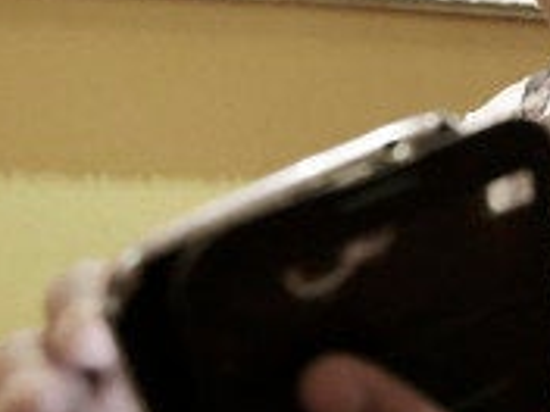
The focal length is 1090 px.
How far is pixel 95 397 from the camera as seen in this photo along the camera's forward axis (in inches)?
13.8

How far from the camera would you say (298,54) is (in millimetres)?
1447

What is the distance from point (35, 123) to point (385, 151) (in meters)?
1.22

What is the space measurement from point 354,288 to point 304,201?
2 cm

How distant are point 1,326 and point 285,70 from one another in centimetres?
46

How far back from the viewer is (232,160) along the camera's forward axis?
1.44 metres

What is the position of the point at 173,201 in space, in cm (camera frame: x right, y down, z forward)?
(-12, -1, 143)

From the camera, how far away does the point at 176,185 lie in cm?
143

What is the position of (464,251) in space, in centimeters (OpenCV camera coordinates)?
(4, 1, 24)

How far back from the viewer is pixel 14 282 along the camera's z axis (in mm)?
1407

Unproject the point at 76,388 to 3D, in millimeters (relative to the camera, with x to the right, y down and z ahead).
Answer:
(-57, 55, 348)

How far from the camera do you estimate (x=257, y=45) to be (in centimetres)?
144

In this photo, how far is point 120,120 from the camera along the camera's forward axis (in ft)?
4.68

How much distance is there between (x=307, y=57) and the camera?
1.45 meters

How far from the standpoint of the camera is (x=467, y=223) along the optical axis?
0.80 feet

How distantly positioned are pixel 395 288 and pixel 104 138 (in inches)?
47.9
